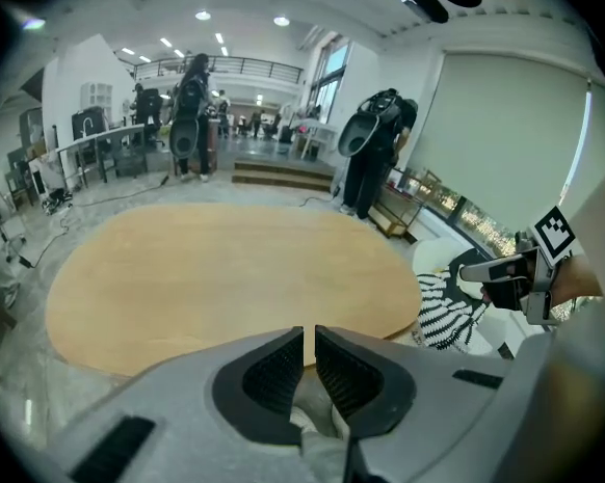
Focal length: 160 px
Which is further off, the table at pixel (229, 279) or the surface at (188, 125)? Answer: The surface at (188, 125).
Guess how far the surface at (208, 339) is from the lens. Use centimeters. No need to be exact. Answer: 18 centimeters.
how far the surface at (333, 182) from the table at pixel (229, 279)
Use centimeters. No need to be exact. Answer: 223 centimeters.
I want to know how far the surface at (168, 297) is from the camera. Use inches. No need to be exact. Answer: 8 inches.
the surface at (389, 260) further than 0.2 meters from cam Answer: Yes.
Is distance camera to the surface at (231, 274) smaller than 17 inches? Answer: Yes.
